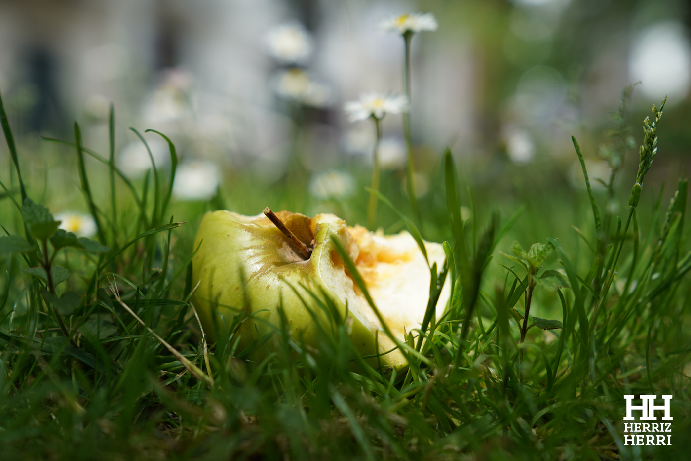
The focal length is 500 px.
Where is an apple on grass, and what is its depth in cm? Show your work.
Position in the image: (316, 267)
Endpoints: (192, 262), (447, 295)
Apparent size = sqrt((447 - 192)^2 + (295 - 262)^2) = 257 px
True size ≈ 7.0 cm
Depth = focal length * true size / apparent size = 500 * 7.0 / 257 = 13.6 cm
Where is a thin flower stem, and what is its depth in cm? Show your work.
Position in the image: (407, 127)
Endpoints: (405, 32), (421, 227)
Apparent size = sqrt((421 - 405)^2 + (227 - 32)^2) = 196 px
True size ≈ 7.0 cm
Depth = focal length * true size / apparent size = 500 * 7.0 / 196 = 17.9 cm
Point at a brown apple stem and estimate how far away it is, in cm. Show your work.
Position in the image: (287, 232)
Endpoints: (264, 208), (309, 255)
Apparent size = sqrt((309 - 264)^2 + (255 - 208)^2) = 65 px
True size ≈ 1.8 cm
Depth = focal length * true size / apparent size = 500 * 1.8 / 65 = 13.8 cm
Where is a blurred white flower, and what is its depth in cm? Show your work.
Position in the image: (375, 106)
Endpoints: (345, 110), (407, 101)
Apparent size = sqrt((407 - 345)^2 + (110 - 101)^2) = 63 px
True size ≈ 2.3 cm
Depth = focal length * true size / apparent size = 500 * 2.3 / 63 = 18.3 cm
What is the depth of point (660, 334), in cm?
15.4
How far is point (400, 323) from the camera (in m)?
0.136
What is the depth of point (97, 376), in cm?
11.7
